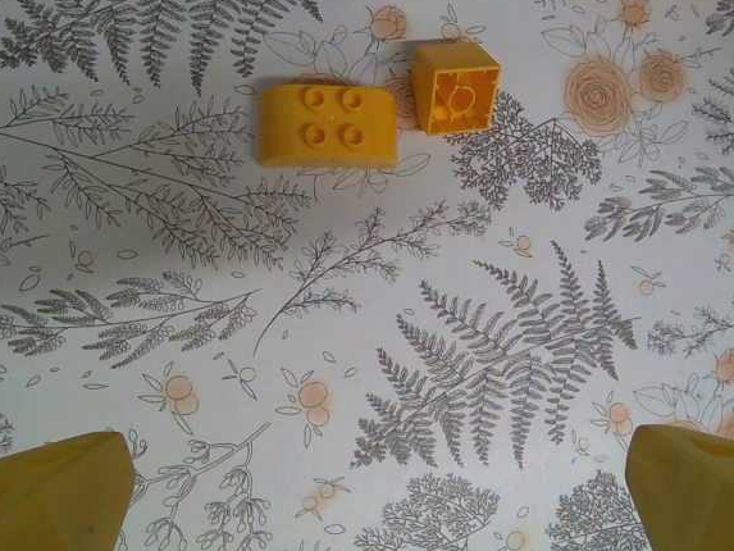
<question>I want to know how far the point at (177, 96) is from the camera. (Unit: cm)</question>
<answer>22.1 cm</answer>
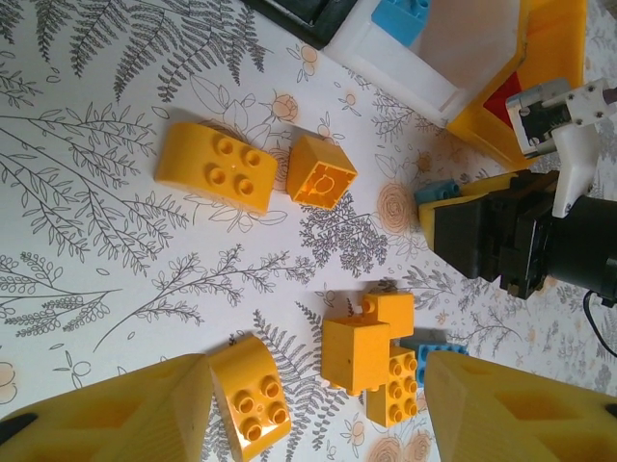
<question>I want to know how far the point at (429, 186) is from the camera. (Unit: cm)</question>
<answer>31.4 cm</answer>
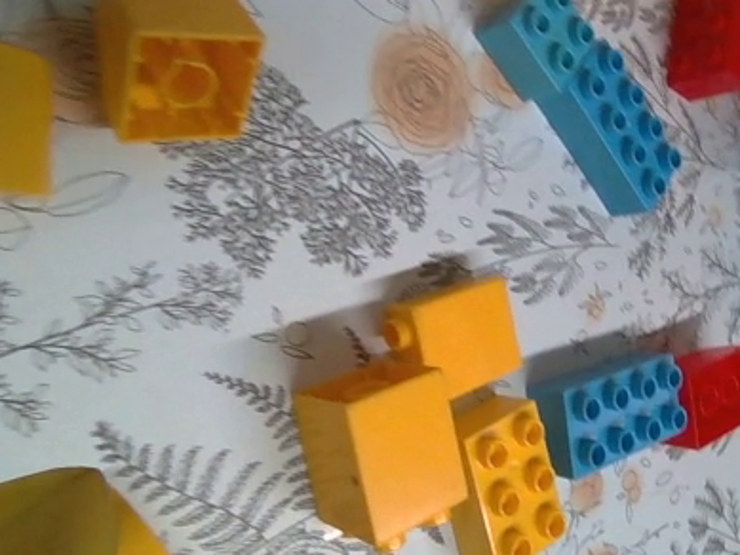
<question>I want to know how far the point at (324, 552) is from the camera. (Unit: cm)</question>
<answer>22.2 cm</answer>
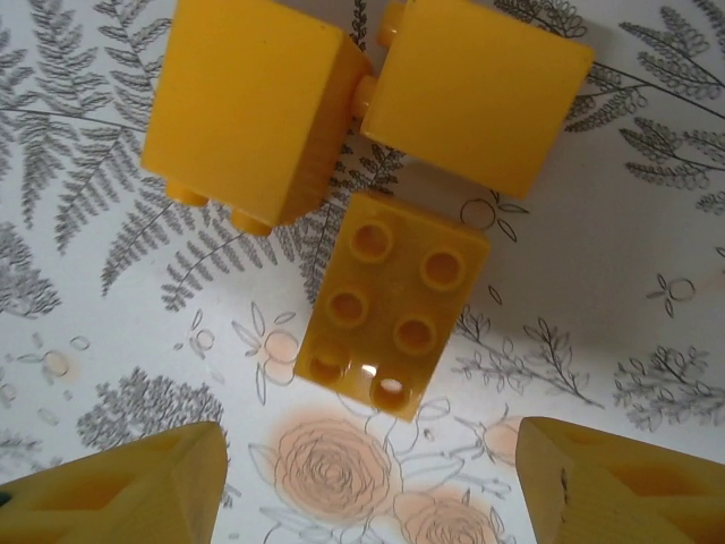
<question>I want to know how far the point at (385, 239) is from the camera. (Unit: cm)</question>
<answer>9.5 cm</answer>
